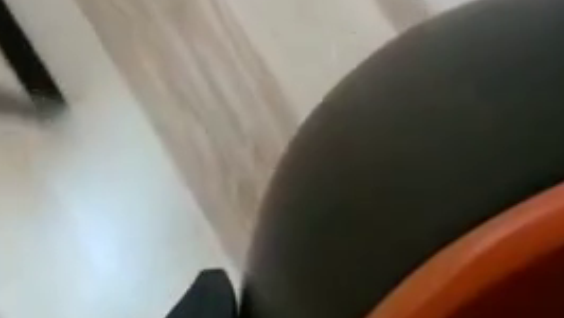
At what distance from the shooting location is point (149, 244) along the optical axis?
10.18 inches

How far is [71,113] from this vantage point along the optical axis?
0.851 ft

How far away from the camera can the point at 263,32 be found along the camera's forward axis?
0.266 m

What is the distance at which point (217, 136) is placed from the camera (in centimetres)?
26.2

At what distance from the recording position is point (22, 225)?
256mm

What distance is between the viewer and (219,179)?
261mm

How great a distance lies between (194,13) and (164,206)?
7.5cm

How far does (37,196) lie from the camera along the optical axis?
10.13 inches

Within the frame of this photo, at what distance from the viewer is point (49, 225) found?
25.7 centimetres

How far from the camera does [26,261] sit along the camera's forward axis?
25.6cm

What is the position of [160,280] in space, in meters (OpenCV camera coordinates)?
(-0.047, 0.047, 0.258)

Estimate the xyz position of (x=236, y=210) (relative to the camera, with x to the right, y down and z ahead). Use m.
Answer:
(-0.018, 0.020, 0.260)

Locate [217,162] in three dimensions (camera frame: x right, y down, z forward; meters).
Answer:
(-0.025, 0.001, 0.262)
